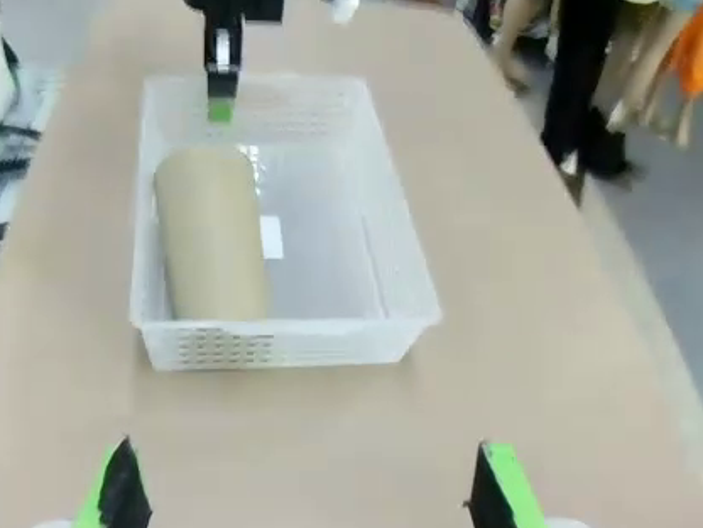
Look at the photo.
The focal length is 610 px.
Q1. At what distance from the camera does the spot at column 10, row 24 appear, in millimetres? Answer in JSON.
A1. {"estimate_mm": 2199}

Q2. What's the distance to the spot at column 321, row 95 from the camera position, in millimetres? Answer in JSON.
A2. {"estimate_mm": 588}

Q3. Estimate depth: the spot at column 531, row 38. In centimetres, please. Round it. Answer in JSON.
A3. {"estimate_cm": 286}

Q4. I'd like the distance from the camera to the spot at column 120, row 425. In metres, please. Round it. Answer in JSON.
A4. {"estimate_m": 0.39}

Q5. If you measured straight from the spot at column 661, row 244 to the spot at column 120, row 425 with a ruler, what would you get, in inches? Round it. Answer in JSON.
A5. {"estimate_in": 85}

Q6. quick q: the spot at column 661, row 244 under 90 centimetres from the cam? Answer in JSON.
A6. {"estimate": false}

